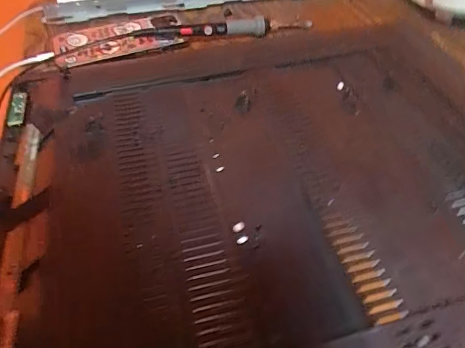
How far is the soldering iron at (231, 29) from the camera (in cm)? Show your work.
Edge pixels: (140, 29), (311, 27)
Real size across the line of sight ≈ 19.3 cm
Size in pixels = √((311 − 140)² + (29 − 27)²) = 171 px
Focal length ≈ 420 px
Depth = focal length × real size / size in pixels = 420 × 19.3 / 171 = 47.4 cm
